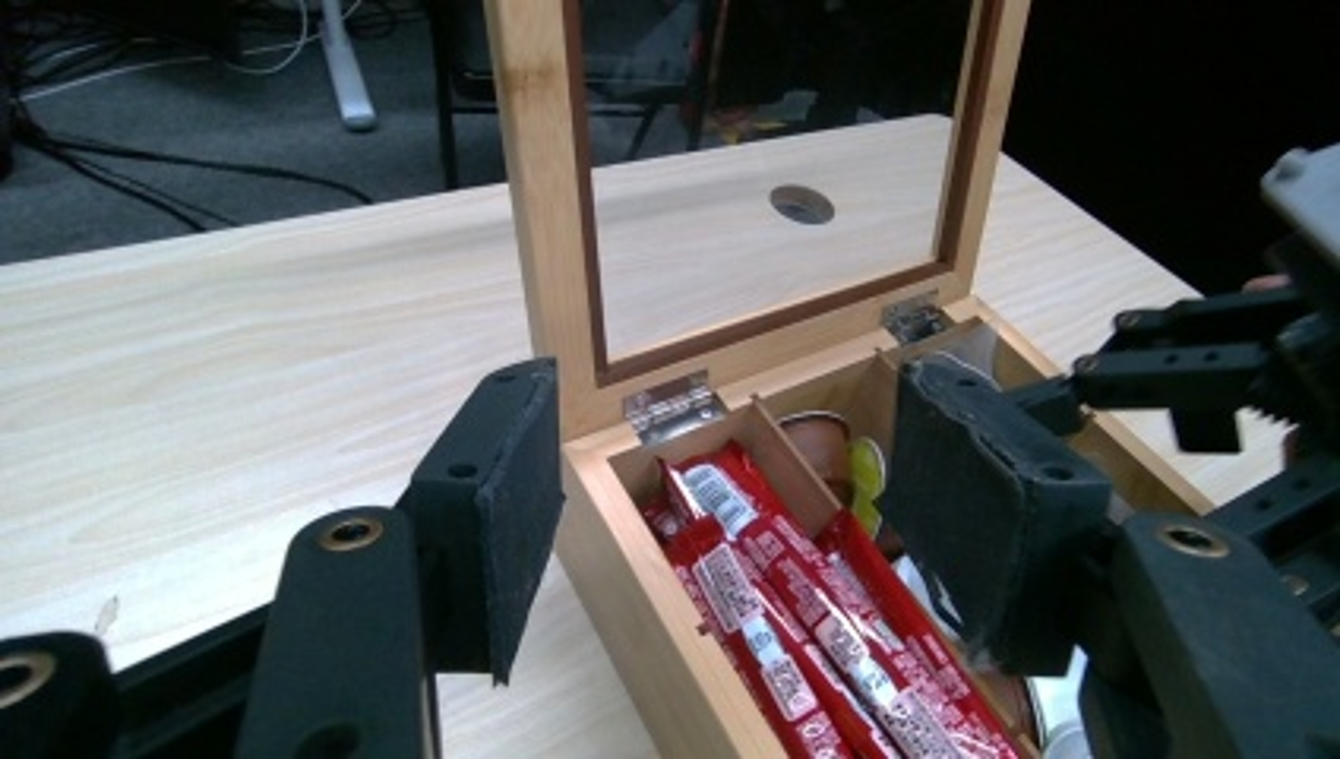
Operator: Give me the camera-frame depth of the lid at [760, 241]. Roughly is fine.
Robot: The depth is 27 centimeters.
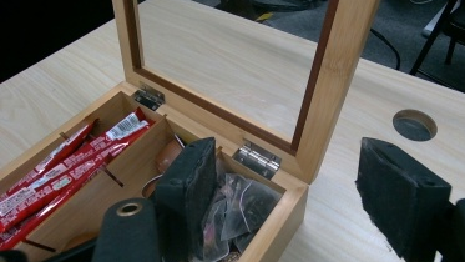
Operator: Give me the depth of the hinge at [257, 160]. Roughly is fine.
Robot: The depth is 22 centimeters.
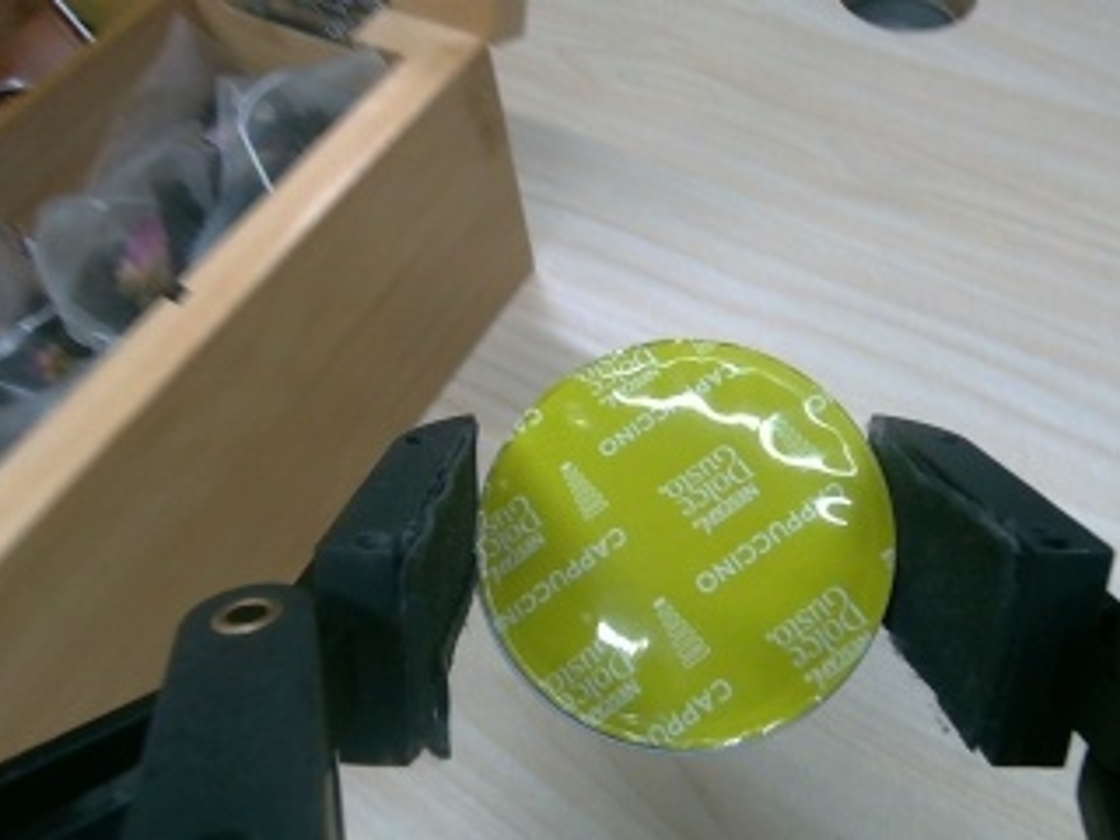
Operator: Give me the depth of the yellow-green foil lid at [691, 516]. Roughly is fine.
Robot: The depth is 8 centimeters.
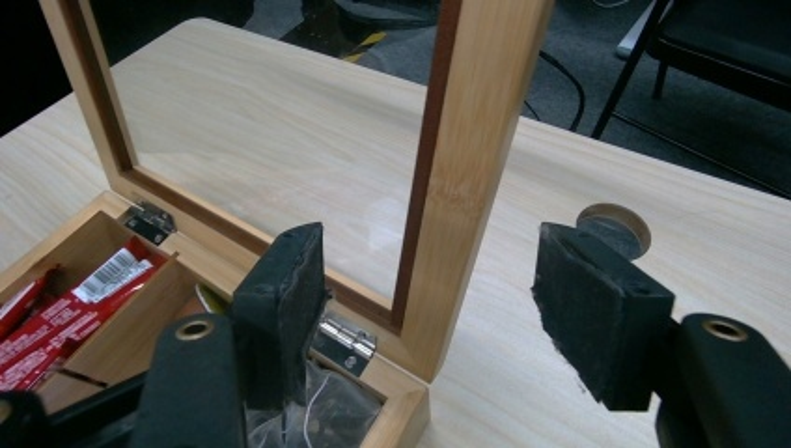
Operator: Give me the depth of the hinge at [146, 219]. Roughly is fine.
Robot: The depth is 24 centimeters.
